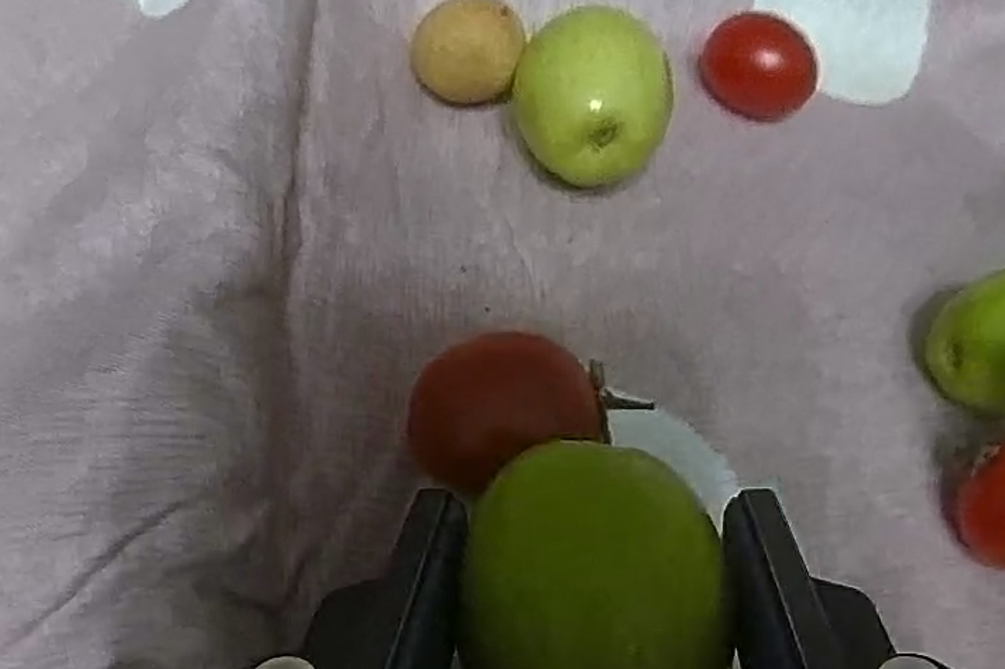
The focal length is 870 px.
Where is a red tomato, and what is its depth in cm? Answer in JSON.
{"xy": [758, 67], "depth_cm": 21.8}
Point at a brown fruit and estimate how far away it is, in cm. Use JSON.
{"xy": [469, 48], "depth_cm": 18.7}
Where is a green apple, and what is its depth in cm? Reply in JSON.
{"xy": [593, 95], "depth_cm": 17.6}
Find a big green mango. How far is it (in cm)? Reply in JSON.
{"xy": [596, 624], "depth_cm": 9.4}
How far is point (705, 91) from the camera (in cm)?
23.2
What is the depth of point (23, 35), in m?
0.172
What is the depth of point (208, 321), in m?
0.117
